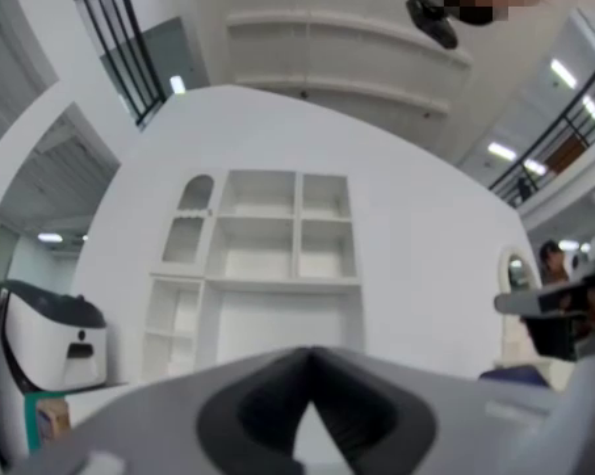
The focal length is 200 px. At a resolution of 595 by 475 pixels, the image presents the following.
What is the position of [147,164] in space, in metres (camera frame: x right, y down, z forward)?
(-1.286, -0.640, 1.446)

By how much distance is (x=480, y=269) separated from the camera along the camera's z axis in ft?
3.617

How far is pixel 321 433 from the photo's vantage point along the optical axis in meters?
0.617

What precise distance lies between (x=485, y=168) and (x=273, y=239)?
24.776 feet

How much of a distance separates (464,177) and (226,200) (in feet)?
6.822

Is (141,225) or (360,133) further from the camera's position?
(360,133)

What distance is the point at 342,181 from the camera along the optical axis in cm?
111.2

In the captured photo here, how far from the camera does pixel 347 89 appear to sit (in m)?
4.121

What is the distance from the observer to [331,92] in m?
4.277

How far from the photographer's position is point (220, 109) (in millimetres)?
1793

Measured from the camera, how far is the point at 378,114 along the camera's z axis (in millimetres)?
4662

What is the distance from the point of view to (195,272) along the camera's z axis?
80.2 cm

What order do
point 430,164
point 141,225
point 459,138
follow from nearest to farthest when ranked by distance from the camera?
point 141,225
point 430,164
point 459,138

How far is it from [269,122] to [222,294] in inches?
59.28

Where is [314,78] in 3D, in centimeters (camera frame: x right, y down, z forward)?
(37.2, -388.3, 410.5)

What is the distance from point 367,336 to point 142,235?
4.755 feet

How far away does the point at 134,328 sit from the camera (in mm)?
889

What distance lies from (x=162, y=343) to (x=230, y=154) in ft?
4.432

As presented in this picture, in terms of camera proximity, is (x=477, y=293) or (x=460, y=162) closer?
(x=477, y=293)

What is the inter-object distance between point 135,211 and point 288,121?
146.0 centimetres

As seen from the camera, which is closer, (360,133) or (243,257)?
(243,257)

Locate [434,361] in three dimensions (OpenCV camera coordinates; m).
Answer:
(0.760, 0.688, 0.842)

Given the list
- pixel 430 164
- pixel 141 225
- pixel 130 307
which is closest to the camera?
pixel 130 307
